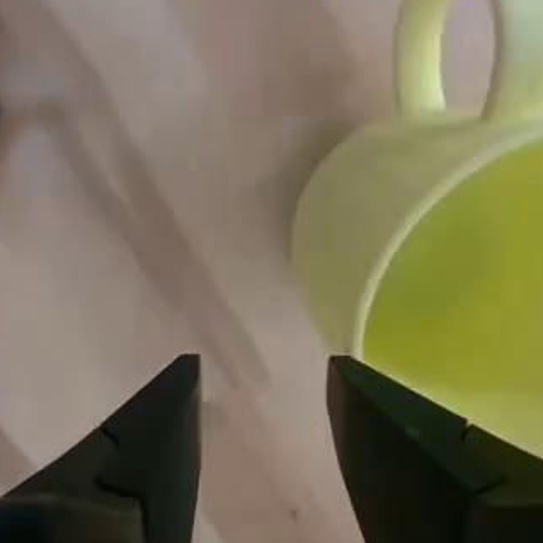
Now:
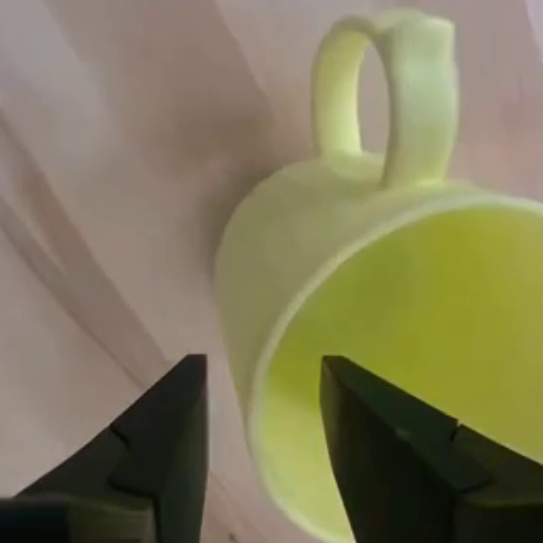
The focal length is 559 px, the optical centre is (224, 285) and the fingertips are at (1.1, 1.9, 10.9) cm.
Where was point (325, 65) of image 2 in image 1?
[413, 8]
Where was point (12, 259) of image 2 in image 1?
[103, 229]
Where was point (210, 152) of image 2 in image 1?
[291, 113]
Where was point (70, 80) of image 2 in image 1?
[164, 45]
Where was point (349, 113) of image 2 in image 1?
[433, 65]
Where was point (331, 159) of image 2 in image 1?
[414, 113]
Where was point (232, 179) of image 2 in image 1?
[310, 144]
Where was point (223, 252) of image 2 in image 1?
[305, 215]
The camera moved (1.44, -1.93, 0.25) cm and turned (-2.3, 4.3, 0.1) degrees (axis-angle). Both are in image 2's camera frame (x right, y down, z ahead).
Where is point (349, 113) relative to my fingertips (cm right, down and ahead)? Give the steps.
Same point in image 1: (433, 65)
Lens distortion: small
Corrected for the turn = (433, 65) rotated by (2.3, -4.3, -0.1) degrees = (389, 44)
Shift in y = 44 - 113 = -69 px
Pixels from centre = 44 - 285 = -241 px
Depth = (focal length · move down - pixels from centre · move ahead) / shift = (559 · (-1.93) - (-241) · 0.25) / (-69) = (-1078.87 - (-60.25)) / (-69) = -1018.62 / (-69) = 14.8 cm
Right of the camera = (x - centre x) · depth / focal length = (349 - 224) · 14.8 / 559 = 3.3 cm
Down from the camera = (y - centre y) · depth / focal length = (113 - 285) · 14.8 / 559 = -4.6 cm
From the fingertips = (right, down, depth) - fingertips = (3.3, -4.6, 14.8) - (1.1, 1.9, 10.9) = (2.2, -6.5, 3.9) cm
Between the fingers? no
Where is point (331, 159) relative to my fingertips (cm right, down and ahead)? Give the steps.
Same point in image 1: (414, 113)
Lens distortion: small
Corrected for the turn = (414, 113) rotated by (2.3, -4.3, -0.1) degrees = (370, 92)
Shift in y = 92 - 159 = -67 px
Pixels from centre = 92 - 285 = -193 px
Depth = (focal length · move down - pixels from centre · move ahead) / shift = (559 · (-1.93) - (-193) · 0.25) / (-67) = (-1078.87 - (-48.25)) / (-67) = -1030.62 / (-67) = 15.4 cm
Right of the camera = (x - centre x) · depth / focal length = (331 - 224) · 15.4 / 559 = 2.9 cm
Down from the camera = (y - centre y) · depth / focal length = (159 - 285) · 15.4 / 559 = -3.5 cm
From the fingertips = (right, down, depth) - fingertips = (2.9, -3.5, 15.4) - (1.1, 1.9, 10.9) = (1.8, -5.4, 4.5) cm
Between the fingers? no
